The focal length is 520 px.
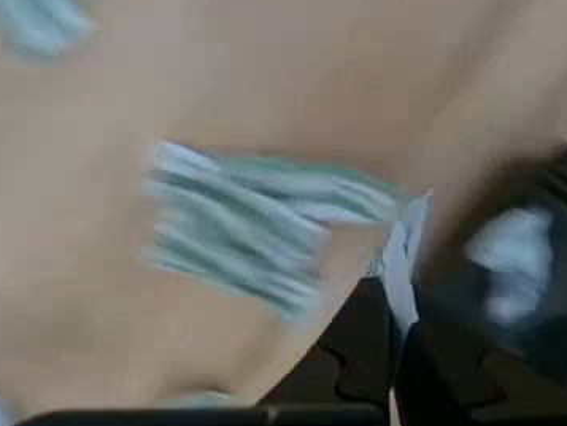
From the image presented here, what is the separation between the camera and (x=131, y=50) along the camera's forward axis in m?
0.23

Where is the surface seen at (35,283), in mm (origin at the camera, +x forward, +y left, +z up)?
(265, 120, -34)

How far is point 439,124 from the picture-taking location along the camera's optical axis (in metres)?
0.24

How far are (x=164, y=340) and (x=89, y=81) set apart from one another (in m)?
0.13

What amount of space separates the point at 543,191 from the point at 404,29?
109mm

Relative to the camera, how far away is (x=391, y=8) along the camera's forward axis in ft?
0.74

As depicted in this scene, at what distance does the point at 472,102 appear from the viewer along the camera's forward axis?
238 mm

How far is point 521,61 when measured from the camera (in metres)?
0.23

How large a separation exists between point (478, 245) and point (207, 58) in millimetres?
162

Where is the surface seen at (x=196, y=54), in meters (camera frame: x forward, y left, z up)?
(0.231, 0.038, 0.070)

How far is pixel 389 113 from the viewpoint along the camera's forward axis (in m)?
0.24

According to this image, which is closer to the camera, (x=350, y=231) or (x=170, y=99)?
(x=170, y=99)

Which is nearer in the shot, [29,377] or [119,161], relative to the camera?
[119,161]

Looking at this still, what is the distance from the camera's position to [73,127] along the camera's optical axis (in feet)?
0.79

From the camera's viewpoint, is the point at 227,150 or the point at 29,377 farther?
the point at 29,377

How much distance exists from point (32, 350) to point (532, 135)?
0.905 feet

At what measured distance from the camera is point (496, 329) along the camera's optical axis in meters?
0.28

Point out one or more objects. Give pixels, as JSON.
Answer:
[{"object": "small white packet", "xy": [399, 248]}]
